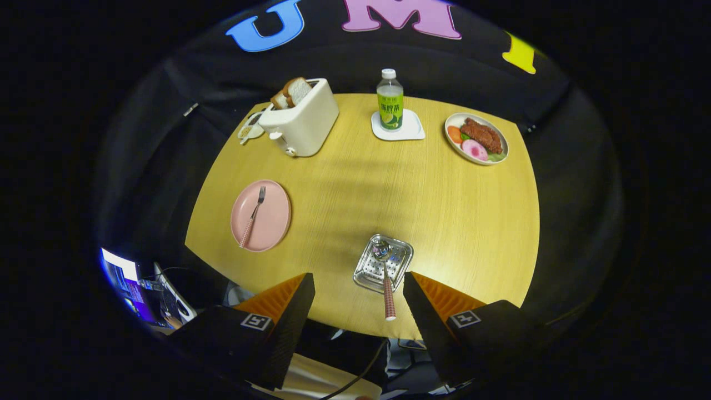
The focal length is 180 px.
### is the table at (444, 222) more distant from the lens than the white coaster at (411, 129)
no

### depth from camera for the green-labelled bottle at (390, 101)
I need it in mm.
340 millimeters

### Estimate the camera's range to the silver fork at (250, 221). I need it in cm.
41.3 centimeters

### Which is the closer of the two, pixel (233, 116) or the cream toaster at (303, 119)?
the cream toaster at (303, 119)

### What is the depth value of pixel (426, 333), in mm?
82 millimeters

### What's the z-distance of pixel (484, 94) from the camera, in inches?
16.5 inches

